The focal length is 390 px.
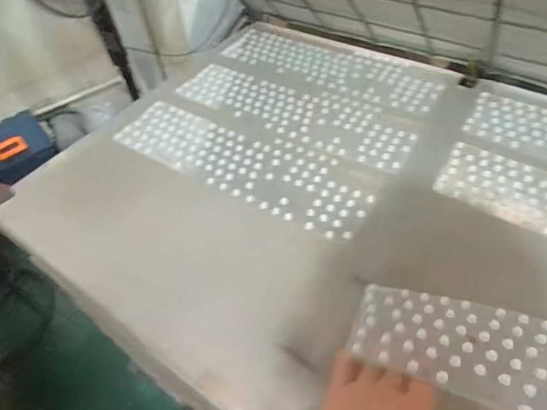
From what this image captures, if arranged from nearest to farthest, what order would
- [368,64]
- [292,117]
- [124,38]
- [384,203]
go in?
[384,203], [292,117], [368,64], [124,38]

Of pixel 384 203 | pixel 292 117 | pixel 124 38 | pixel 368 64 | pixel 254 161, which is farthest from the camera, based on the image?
pixel 124 38

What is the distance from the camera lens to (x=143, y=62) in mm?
1591

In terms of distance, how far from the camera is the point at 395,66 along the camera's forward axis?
0.677m

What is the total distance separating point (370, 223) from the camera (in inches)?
18.37

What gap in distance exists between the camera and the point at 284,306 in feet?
1.337

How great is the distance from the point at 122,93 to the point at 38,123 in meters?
0.382

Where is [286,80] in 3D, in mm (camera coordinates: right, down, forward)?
(22, -219, 678)

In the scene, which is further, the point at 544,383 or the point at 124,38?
the point at 124,38

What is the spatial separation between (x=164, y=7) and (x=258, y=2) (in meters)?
0.772

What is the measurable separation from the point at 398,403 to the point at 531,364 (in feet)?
0.408

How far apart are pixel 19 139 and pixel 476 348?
1869 mm

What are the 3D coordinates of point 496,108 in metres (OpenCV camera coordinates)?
(0.340, -0.148, 0.589)

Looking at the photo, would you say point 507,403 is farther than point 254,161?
No

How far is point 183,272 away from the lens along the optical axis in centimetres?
44.5

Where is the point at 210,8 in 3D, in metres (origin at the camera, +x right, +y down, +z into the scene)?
(-0.221, -0.685, 1.347)

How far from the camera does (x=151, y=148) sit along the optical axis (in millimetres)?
588

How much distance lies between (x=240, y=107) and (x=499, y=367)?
498 millimetres

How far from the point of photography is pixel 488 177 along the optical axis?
1.663 feet

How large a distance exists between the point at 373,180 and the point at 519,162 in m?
0.200

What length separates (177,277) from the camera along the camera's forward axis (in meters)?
0.440

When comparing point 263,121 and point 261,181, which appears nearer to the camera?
point 261,181

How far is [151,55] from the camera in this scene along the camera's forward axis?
1611 mm
